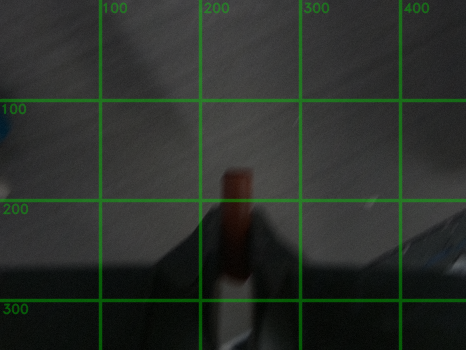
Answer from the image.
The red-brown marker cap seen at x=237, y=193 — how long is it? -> Around 0.043 meters, longest side.
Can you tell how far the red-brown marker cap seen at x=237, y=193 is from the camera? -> I'd say 0.114 meters.
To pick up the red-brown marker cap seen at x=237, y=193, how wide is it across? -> About 0.010 meters, judging by the image.
